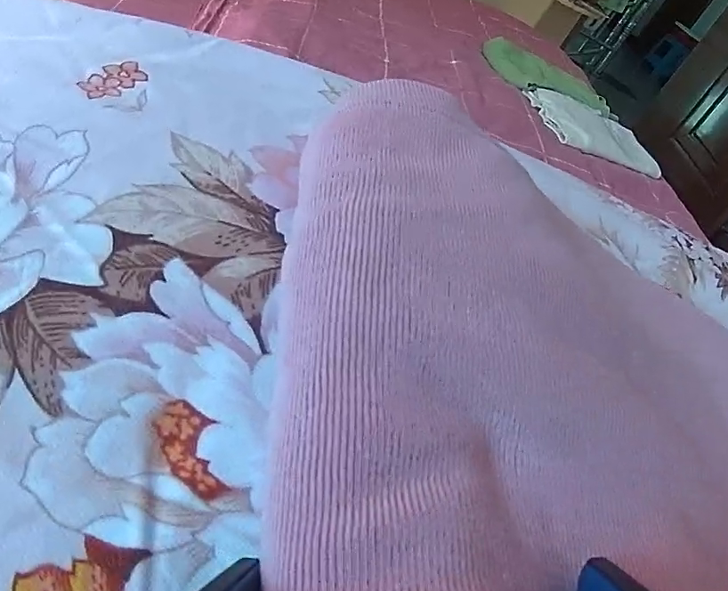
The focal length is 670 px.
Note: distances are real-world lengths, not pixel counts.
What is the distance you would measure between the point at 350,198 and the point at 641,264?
0.247m

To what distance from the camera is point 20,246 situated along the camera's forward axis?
0.198m

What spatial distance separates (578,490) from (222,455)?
0.096m

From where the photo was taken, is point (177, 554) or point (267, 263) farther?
point (267, 263)

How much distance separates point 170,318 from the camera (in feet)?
0.670

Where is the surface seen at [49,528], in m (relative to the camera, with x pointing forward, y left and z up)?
(0.143, 0.079, -0.053)

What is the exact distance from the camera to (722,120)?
291.4 cm

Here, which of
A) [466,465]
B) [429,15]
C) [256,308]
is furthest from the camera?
[429,15]

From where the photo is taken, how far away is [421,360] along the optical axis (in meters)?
0.153

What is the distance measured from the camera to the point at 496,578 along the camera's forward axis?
0.121 meters

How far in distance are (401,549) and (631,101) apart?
462.1 centimetres

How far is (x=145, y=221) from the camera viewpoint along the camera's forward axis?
227 mm

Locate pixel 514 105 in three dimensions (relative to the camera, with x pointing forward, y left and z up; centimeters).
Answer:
(125.0, -28.6, 38.2)

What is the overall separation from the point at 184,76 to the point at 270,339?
6.44 inches

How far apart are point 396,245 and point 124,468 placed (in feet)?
0.303

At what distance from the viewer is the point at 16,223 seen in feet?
0.668

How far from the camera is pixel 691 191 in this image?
2.998m

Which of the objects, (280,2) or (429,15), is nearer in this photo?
(280,2)

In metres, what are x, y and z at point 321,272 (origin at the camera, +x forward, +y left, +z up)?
(0.166, 0.011, 0.006)

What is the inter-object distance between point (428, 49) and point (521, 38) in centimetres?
53.5

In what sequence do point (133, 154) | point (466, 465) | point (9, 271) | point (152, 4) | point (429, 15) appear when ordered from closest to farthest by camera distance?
point (466, 465), point (9, 271), point (133, 154), point (152, 4), point (429, 15)

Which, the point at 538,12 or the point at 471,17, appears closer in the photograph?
the point at 471,17

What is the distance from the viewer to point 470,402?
15.1 cm
